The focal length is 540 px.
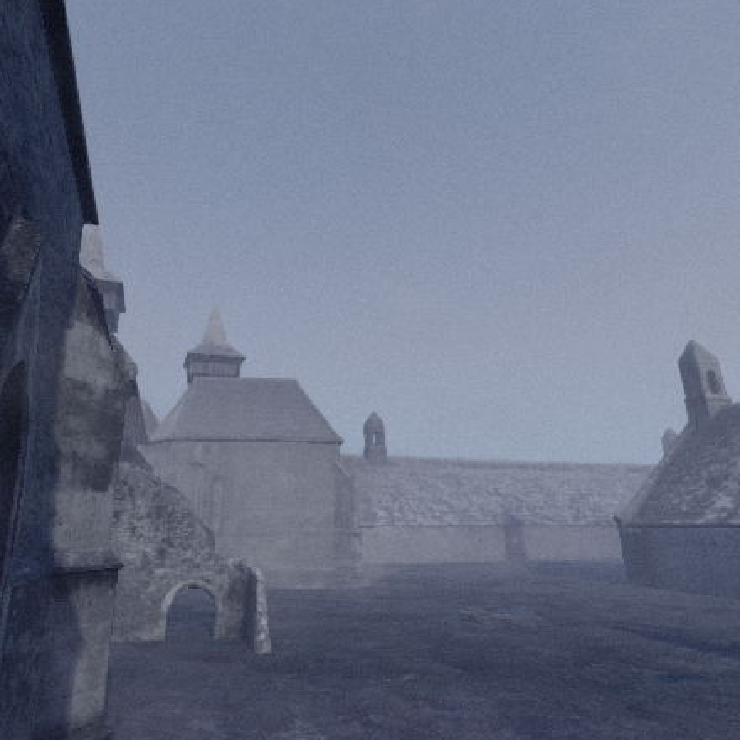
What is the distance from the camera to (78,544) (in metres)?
6.98

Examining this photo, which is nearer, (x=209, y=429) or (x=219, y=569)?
(x=219, y=569)

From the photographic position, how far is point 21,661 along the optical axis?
5129mm

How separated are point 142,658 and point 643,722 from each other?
994 cm

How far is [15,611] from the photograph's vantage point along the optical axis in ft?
15.6

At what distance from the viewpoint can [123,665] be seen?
1157cm

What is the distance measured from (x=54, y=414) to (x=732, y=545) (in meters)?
27.6

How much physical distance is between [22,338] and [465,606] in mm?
20263

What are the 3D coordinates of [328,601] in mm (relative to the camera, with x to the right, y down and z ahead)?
(-1812, 9178, 22011)

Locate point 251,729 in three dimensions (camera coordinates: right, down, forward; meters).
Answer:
(-1.83, 5.34, 8.20)

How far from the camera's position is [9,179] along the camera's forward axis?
4164 mm

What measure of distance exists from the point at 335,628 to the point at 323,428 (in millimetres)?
17717

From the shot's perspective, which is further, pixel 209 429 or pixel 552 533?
pixel 552 533

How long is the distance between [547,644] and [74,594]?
12081mm

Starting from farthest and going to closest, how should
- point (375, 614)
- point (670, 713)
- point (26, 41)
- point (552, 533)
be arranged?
point (552, 533)
point (375, 614)
point (670, 713)
point (26, 41)

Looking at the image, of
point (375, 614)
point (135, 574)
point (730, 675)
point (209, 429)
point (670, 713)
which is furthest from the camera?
point (209, 429)

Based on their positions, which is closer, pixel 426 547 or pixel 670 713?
pixel 670 713

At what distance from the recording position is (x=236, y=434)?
3178 centimetres

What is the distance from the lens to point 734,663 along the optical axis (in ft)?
43.2

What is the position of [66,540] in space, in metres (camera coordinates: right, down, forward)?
(-4.03, 2.24, 6.81)

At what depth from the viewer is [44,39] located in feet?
15.8

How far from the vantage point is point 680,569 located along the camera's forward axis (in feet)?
90.0

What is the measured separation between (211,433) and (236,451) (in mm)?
1908
